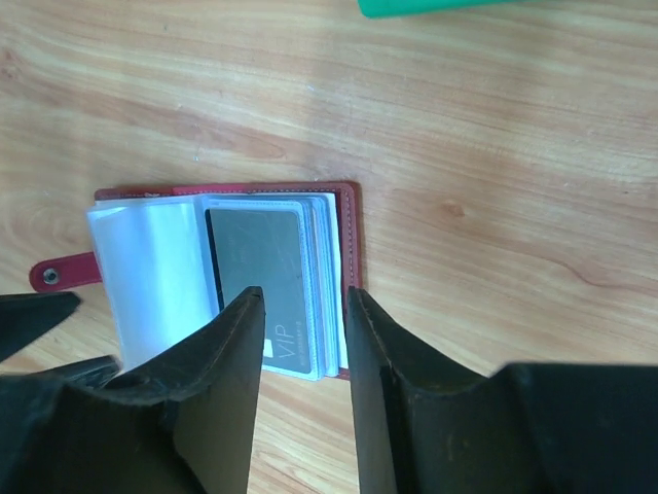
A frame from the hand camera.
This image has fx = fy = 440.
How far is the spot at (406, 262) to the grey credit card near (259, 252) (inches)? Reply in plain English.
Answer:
Roughly 2.8 in.
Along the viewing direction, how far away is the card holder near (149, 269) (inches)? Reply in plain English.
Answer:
Approximately 9.5 in.
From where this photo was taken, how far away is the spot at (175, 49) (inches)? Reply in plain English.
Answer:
Maybe 8.4 in.
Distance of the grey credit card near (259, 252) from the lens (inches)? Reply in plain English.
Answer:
It's 8.4 in away.
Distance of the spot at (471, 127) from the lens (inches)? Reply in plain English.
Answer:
Roughly 7.0 in from the viewpoint.
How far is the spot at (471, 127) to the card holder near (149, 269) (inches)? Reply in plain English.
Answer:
Estimated: 7.0 in.
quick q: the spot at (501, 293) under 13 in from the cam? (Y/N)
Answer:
Y.
